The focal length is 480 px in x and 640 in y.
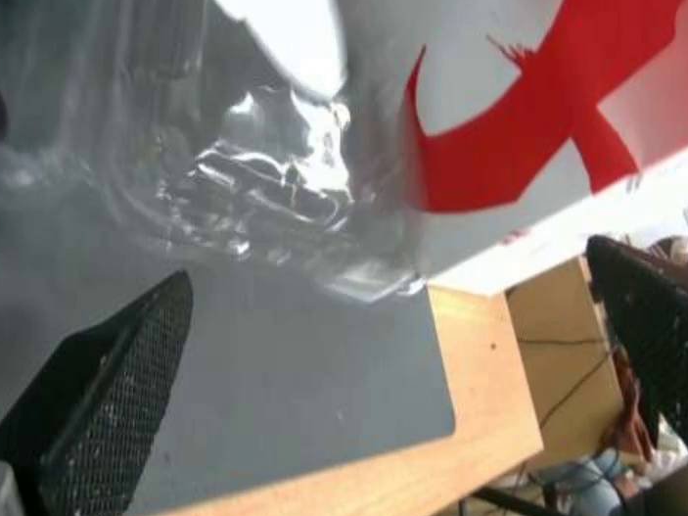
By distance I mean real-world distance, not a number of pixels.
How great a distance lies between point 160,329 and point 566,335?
52.22 inches

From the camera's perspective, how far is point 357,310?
10.32 inches

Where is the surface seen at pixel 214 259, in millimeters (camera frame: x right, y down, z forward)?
(-51, 1, 186)

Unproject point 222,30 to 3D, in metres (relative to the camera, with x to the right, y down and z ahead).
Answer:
(-0.059, -0.083, 0.227)

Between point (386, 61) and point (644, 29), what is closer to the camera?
point (644, 29)

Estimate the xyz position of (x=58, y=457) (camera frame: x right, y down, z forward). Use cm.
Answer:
(-4.1, 2.2, 6.9)

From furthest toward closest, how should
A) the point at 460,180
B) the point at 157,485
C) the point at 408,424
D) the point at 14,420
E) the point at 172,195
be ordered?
the point at 460,180 → the point at 408,424 → the point at 172,195 → the point at 157,485 → the point at 14,420

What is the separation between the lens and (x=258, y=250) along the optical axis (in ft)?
0.68

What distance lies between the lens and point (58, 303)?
13.2cm

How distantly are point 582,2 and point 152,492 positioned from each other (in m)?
0.31

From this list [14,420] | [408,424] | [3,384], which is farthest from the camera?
[408,424]

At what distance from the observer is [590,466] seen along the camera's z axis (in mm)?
1247

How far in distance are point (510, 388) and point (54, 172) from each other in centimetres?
43.0

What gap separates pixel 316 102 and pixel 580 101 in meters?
0.17

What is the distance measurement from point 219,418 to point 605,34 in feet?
0.93

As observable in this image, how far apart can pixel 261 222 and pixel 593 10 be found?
236 mm

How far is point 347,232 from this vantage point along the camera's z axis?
0.27 metres

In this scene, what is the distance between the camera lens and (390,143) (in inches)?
14.44

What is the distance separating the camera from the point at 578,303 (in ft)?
4.11

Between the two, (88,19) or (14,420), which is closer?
(14,420)

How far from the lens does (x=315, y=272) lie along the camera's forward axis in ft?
0.78

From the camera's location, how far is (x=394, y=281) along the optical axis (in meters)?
0.31

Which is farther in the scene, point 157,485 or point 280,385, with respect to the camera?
point 280,385
